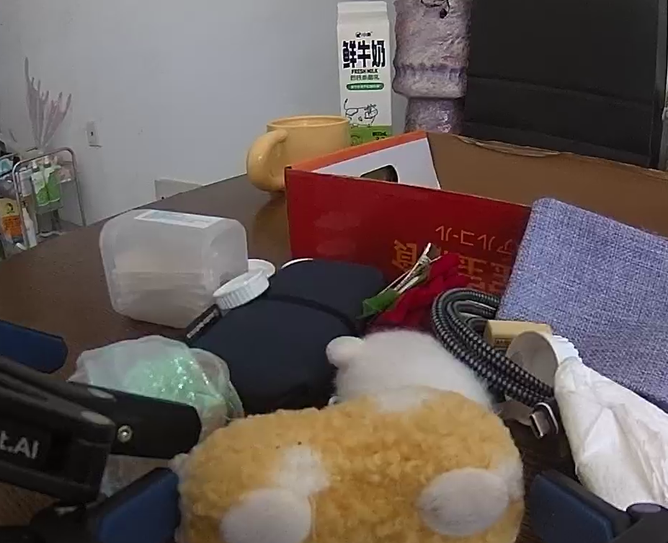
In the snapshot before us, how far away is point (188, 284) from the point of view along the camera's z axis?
292mm

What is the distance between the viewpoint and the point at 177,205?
1.901 ft

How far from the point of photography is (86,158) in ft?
5.709

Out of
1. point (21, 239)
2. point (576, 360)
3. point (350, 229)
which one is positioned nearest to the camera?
point (576, 360)

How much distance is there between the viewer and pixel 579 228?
0.850 ft

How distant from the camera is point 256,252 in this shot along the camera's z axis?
17.01 inches

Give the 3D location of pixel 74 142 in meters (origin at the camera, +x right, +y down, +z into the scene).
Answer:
(-0.943, -0.496, 1.765)

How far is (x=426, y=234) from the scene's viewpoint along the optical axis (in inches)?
12.84

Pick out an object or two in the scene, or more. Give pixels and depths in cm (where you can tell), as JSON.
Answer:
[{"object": "crumpled white tissue", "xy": [646, 447], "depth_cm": 14.5}, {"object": "striped cable", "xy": [473, 332]}]

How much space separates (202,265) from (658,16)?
0.562 metres

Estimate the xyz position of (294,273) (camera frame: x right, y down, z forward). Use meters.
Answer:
(-0.023, 0.001, 0.312)

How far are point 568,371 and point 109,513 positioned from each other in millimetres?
149

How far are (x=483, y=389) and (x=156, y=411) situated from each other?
0.361 ft

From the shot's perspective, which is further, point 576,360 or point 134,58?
point 134,58

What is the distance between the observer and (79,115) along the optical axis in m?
1.690

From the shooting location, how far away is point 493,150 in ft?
1.665

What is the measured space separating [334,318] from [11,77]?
2.577m

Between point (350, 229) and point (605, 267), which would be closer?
point (605, 267)
